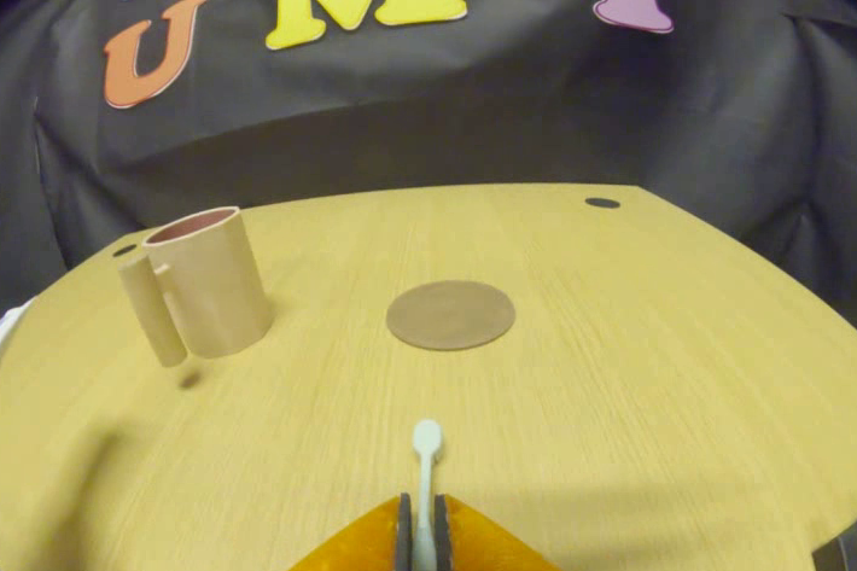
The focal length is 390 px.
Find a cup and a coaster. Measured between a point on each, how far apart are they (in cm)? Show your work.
Cup: pixel (192, 284), depth ≈ 20.5 cm
Coaster: pixel (450, 314), depth ≈ 26.5 cm
Gap in the image plane ≈ 16.2 cm
Depth gap = 26.5 - 20.5 = 6.0 cm
Total distance = √(gap in the image plane² + depth gap²) = √(16.2² + 6.0²) = 17.3 cm
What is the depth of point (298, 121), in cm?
53.2
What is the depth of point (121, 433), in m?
0.171
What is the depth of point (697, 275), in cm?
29.9
